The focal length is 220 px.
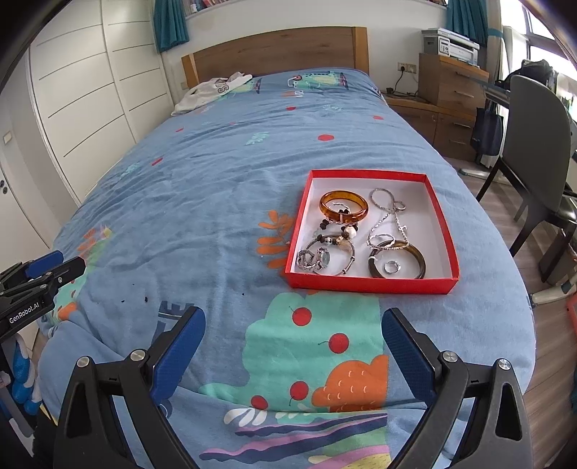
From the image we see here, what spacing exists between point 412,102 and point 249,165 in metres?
1.44

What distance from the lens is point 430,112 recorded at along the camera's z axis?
3.857 feet

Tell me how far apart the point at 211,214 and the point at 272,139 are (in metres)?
0.32

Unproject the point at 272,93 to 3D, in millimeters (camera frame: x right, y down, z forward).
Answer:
(-123, -900, 1087)

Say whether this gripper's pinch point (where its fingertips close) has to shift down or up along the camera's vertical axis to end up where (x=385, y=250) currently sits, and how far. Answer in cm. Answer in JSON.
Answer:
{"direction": "up", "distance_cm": 3.1}

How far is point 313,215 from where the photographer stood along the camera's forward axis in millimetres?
341

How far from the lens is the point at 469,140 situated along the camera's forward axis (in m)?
1.22

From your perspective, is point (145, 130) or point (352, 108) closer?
point (352, 108)

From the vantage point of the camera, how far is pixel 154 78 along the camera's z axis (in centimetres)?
128.5

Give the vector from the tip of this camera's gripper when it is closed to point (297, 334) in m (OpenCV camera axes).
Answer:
(0.003, 0.056, 0.093)

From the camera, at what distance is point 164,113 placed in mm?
1553

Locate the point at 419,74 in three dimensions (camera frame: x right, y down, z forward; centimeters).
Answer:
(105.3, -143.3, 121.0)

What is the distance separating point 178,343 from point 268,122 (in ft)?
2.55

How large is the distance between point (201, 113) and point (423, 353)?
1384 mm

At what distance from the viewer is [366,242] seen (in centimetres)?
29.4

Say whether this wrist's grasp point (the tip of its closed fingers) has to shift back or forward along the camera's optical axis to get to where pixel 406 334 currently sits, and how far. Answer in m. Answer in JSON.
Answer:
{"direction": "back", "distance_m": 0.049}

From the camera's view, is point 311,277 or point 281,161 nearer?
point 311,277

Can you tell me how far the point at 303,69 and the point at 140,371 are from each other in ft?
5.84

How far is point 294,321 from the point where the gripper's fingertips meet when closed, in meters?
0.11

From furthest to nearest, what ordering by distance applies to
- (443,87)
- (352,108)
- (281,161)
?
(443,87), (352,108), (281,161)

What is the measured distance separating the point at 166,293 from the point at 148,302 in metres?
0.04

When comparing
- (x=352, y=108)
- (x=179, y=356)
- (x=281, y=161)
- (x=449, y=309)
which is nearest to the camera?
(x=179, y=356)

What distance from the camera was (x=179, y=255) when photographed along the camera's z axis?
1.049 feet

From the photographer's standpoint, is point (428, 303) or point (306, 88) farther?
point (306, 88)

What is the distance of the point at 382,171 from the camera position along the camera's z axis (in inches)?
13.13

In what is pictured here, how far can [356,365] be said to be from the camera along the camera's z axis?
0.19 meters

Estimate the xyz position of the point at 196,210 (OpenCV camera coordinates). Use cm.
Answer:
(-18.1, -6.6, 38.5)
